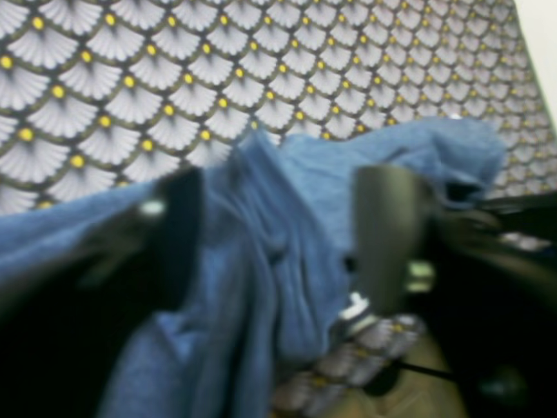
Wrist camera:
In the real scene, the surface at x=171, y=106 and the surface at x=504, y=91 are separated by 15 inches, point to point.
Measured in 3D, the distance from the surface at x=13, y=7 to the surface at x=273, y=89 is 6 inches.
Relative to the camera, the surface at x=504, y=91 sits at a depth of 16 inches.
